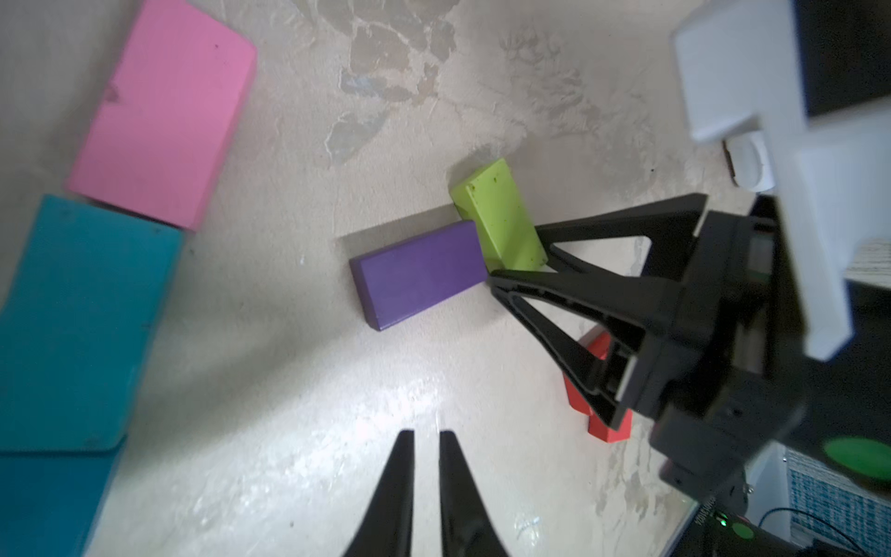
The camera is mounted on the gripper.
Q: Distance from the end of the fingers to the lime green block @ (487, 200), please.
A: 10.4 centimetres
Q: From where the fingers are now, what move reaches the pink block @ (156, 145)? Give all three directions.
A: 7.8 centimetres to the left; 7.8 centimetres up; 3.1 centimetres forward
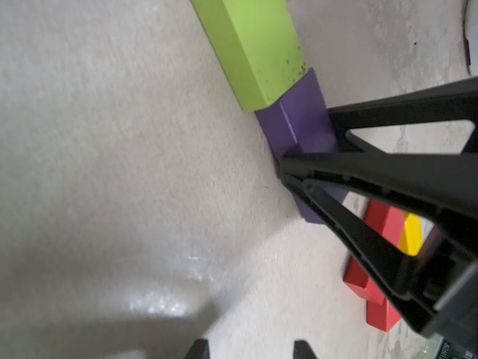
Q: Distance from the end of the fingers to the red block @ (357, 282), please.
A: 9.4 centimetres
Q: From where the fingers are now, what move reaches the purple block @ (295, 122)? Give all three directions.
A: 1.6 centimetres to the right; 6.5 centimetres up; 4.9 centimetres forward
